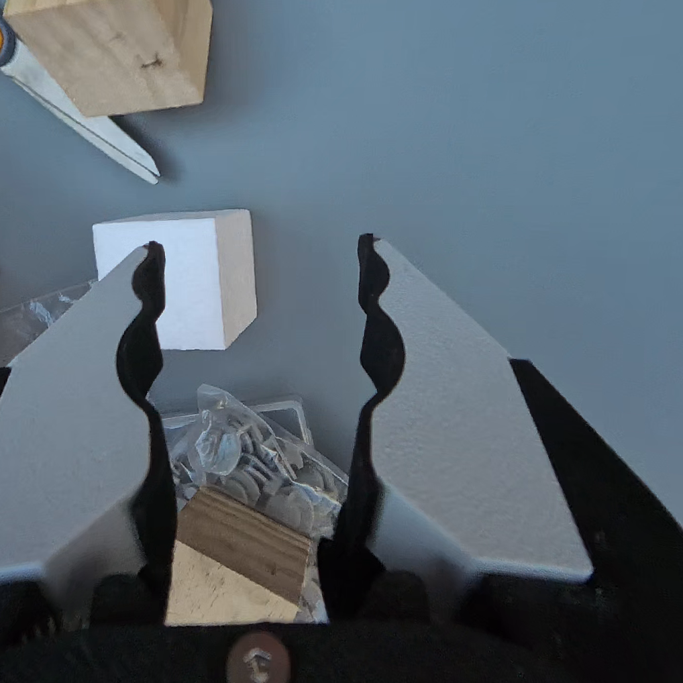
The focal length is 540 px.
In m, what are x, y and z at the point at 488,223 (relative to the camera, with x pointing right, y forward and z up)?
(0.057, 0.224, 0.049)

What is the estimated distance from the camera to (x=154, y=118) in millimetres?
219

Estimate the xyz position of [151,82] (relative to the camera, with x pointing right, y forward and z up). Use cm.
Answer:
(-6.6, 17.1, 9.0)

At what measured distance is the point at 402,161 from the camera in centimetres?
21.9

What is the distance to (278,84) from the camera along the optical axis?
0.698 feet

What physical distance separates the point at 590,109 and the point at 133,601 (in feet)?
0.727

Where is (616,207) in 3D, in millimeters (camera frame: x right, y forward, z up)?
(103, 219, 53)

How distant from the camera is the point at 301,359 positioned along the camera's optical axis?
24.7cm

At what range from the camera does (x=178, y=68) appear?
0.165m

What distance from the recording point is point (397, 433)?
0.083 metres

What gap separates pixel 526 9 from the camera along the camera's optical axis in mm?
200

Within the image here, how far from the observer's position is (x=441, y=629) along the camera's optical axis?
58mm

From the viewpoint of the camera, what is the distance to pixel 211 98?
216mm
